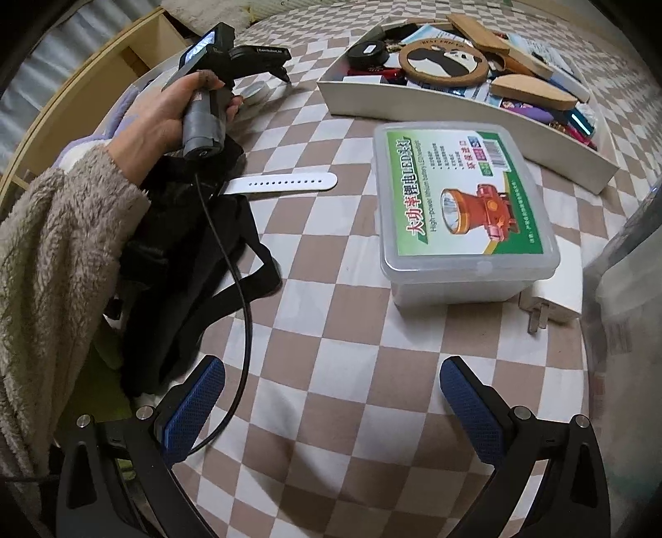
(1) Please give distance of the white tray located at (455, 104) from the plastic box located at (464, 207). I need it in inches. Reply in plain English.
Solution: Approximately 5.5 inches.
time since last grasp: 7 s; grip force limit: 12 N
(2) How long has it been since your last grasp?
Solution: 7 seconds
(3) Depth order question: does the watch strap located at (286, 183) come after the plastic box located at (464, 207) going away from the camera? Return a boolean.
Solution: true
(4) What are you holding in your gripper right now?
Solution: My gripper is open and isn't holding anything.
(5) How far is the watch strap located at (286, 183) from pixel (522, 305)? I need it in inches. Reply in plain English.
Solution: ~8.6 inches
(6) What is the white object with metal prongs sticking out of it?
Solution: A plug-in power adapter
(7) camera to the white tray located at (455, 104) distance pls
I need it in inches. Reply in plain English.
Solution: Depth: 6.3 inches.
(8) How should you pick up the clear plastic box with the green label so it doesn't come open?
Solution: Grip the body, not the lid
